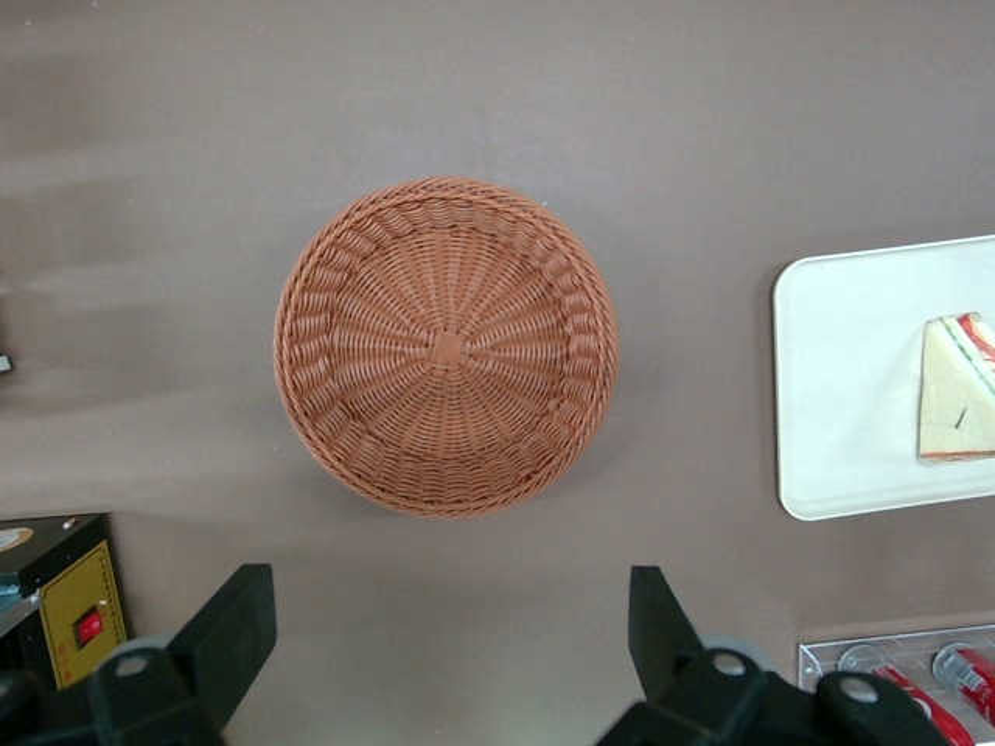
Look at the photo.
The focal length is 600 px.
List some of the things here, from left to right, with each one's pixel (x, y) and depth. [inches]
black and yellow box: [62, 611]; 20.0 in
brown wicker basket: [446, 347]; 22.0 in
white rectangular tray: [849, 328]; 23.0 in

